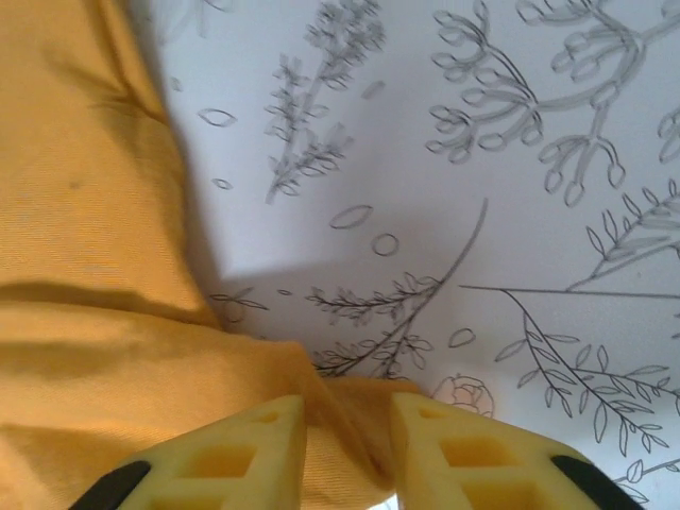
How far does the shirt at column 96, row 361 lie from the point of view of this shot?
[A] 4.7 inches
[B] 2.2 inches
=> [A]
Distance of point column 636, row 358 relative to the shirt at column 96, row 361?
[A] 3.8 inches
[B] 5.6 inches
=> [B]
Between point column 19, row 384 and point column 345, row 439, what's the distance?
[A] 4.0 inches
[B] 6.6 inches
[C] 10.9 inches
=> [A]
Measure the straight-line distance from point column 317, row 241 to point column 281, row 218.
[A] 0.5 inches
[B] 1.9 inches
[C] 0.9 inches
=> [A]
What depth does the camera see point column 470, row 415 at?
[A] 1.8 inches
[B] 3.1 inches
[C] 1.1 inches
[D] 0.7 inches
=> [B]
I'm trying to tell which is farther from the camera, point column 345, row 439 or point column 19, row 384.
[A] point column 19, row 384
[B] point column 345, row 439
=> [A]
How far is point column 636, row 358 from where the picture was taken?
[A] 3.8 inches
[B] 8.7 inches
[C] 2.5 inches
[D] 5.7 inches
=> [A]
